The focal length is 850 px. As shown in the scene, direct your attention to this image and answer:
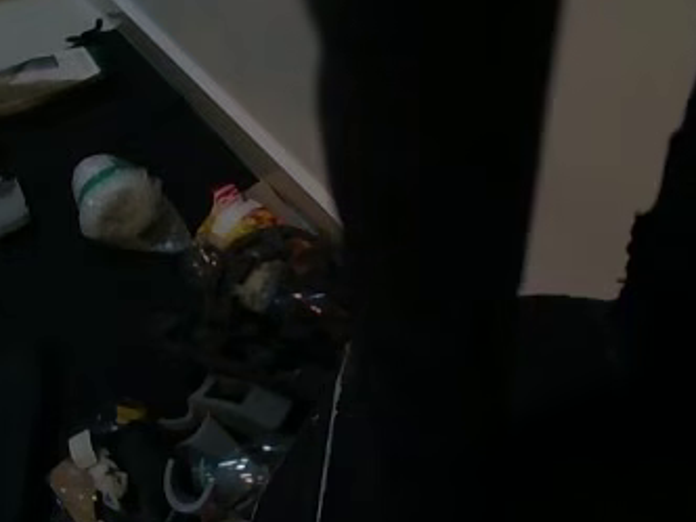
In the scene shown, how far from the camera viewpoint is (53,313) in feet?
1.698

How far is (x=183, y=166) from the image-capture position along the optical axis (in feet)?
1.847

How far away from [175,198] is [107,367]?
4.62 inches

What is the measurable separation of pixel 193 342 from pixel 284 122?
0.128 m

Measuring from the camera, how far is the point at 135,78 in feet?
2.032

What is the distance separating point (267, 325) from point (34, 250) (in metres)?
0.176

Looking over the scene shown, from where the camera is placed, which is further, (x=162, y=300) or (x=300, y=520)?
(x=162, y=300)

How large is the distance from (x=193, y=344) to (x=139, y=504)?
0.270ft

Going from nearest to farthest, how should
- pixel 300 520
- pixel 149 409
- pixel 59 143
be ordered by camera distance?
pixel 300 520
pixel 149 409
pixel 59 143

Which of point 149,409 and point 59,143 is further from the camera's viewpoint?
point 59,143

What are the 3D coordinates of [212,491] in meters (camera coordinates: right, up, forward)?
(-0.063, -0.109, 0.426)

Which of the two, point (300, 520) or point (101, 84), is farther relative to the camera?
point (101, 84)

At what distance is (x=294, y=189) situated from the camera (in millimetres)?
502

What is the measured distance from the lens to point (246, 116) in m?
0.523

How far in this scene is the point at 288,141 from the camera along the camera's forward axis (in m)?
0.488

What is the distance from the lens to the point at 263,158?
1.707 ft

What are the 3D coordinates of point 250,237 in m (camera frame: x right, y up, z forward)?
(-0.052, 0.013, 0.473)

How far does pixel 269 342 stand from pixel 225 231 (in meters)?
0.076

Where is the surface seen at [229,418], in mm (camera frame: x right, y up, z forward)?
(-59, -78, 447)

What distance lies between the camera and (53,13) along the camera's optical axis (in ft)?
2.282

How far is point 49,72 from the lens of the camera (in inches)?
24.01

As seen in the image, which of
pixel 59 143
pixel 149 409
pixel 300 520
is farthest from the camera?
pixel 59 143

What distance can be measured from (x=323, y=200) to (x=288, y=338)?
0.255ft
